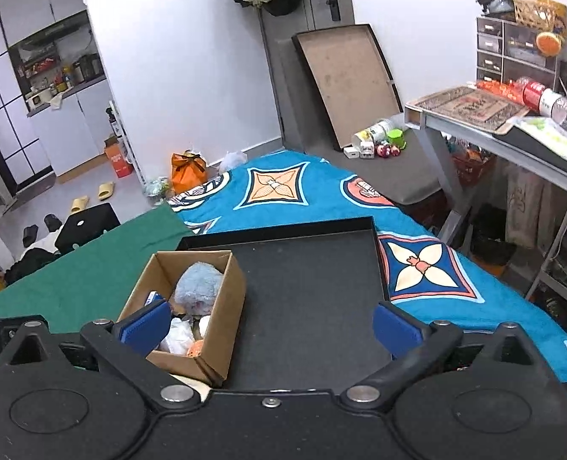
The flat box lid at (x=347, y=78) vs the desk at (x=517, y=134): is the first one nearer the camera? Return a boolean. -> false
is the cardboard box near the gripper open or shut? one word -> Open
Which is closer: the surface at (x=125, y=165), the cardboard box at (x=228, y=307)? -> the cardboard box at (x=228, y=307)
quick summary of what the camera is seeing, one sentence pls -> A gripper faces a patterned cloth holding a shallow tray and a cardboard box of assorted items, in a cluttered room with a desk on the right and a kitchen area at the back left.
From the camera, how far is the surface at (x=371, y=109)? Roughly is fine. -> 1006 mm
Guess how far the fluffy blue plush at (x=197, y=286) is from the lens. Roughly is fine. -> 464 mm
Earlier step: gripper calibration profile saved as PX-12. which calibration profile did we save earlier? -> The saved gripper calibration profile was PX-12.
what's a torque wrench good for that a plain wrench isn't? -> It lets you tighten a fastener to a specific torque so you don't over- or under-tighten it.
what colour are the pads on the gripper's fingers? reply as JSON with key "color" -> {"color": "blue"}
